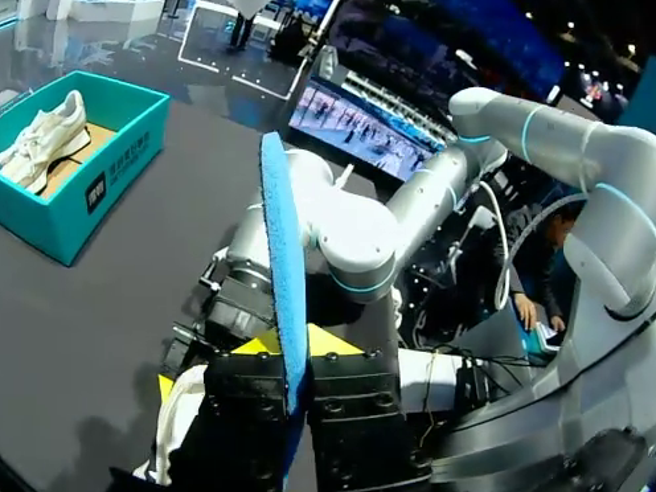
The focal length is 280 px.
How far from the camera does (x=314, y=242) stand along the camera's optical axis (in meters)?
0.367

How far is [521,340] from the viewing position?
0.835 metres

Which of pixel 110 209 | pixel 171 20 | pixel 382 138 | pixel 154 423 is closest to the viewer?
pixel 154 423

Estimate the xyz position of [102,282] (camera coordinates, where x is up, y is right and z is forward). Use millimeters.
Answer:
(-64, -338, 321)

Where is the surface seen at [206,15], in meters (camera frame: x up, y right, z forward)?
(4.341, -2.241, 3.575)

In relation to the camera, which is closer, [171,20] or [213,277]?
[213,277]

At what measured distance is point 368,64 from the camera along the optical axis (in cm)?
201.5

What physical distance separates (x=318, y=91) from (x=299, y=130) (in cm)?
36.9

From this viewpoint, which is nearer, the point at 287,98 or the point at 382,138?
the point at 382,138

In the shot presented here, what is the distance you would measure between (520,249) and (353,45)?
202.4cm

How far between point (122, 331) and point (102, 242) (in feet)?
0.526

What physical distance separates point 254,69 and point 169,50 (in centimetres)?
133.5

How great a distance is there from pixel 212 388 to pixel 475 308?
1.504 meters

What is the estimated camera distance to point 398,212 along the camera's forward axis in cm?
42.7

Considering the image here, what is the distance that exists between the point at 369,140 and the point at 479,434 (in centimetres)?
216.0

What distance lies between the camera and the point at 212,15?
3.564m

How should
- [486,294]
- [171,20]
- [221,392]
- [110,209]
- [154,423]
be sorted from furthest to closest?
[171,20]
[486,294]
[110,209]
[154,423]
[221,392]

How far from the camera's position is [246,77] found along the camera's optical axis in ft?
10.177

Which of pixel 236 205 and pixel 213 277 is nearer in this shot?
pixel 213 277

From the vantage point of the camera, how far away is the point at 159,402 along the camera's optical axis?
0.901 feet

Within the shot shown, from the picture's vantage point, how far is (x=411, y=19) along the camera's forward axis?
1655 millimetres

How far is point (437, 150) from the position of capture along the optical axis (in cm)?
225.1

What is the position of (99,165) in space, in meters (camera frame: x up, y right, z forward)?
(0.113, -0.339, 0.302)
